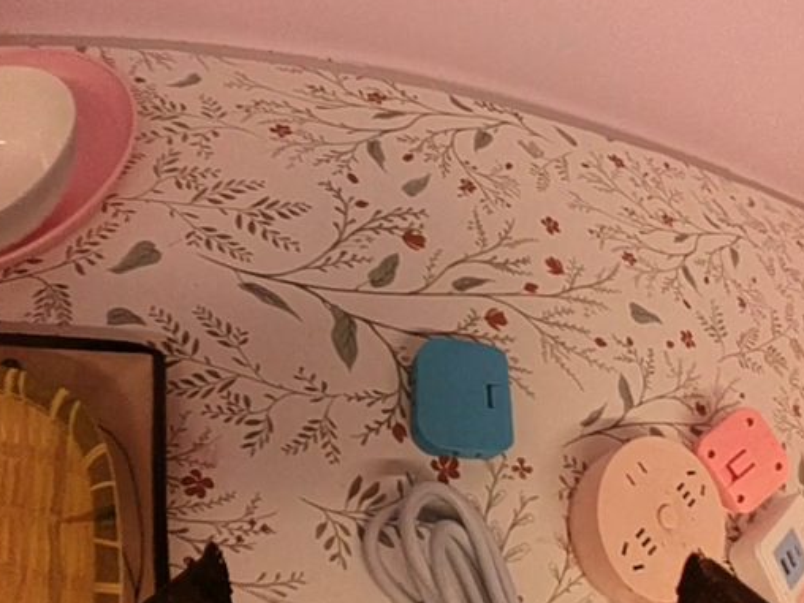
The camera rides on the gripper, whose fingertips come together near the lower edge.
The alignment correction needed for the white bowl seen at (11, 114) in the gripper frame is 24 cm left and 10 cm up.
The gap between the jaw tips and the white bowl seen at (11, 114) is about 31 cm.
